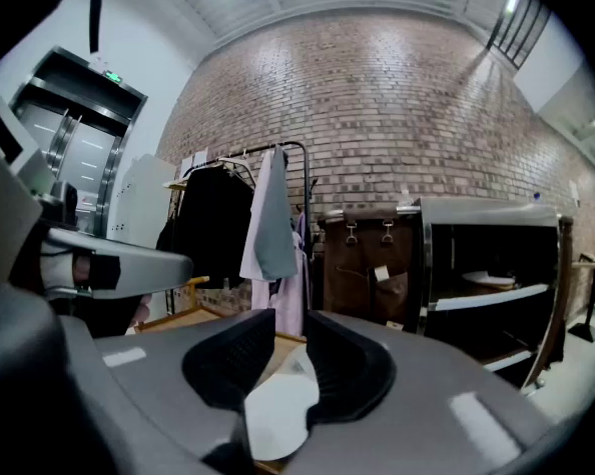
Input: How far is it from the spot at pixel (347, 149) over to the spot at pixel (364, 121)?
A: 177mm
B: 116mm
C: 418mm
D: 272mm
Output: D
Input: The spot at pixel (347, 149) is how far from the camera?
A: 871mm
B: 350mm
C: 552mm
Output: A
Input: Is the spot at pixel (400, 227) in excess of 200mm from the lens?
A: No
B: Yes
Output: B
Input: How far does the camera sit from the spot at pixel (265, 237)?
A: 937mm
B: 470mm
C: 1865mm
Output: B
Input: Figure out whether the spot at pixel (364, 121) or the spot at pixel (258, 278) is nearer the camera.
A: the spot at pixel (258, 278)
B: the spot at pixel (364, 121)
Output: A
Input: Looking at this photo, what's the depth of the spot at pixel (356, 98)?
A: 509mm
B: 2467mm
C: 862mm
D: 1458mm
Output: C
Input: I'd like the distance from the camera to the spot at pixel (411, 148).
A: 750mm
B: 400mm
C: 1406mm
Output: A
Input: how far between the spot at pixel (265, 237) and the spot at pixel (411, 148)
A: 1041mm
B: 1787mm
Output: A
